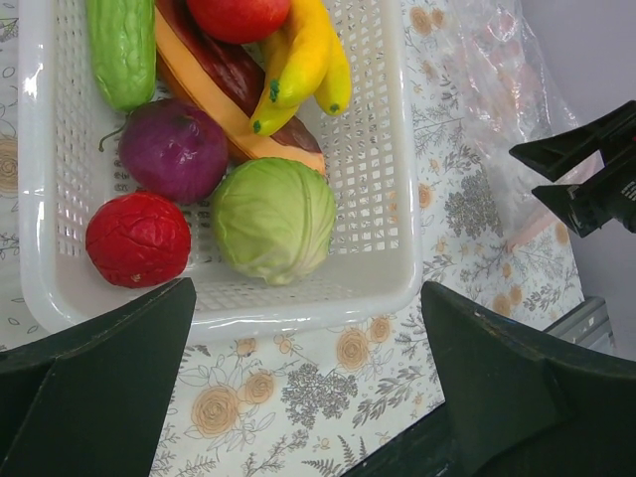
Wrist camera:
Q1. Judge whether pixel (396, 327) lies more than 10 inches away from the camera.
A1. yes

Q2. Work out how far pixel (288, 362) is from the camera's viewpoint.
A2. around 14.1 inches

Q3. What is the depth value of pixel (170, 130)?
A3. around 10.3 inches

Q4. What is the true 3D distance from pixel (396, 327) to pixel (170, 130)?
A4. around 12.0 inches

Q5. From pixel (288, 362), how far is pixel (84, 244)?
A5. around 7.9 inches

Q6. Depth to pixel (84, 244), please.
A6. around 9.6 inches

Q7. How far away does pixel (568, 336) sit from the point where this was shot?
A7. around 24.3 inches

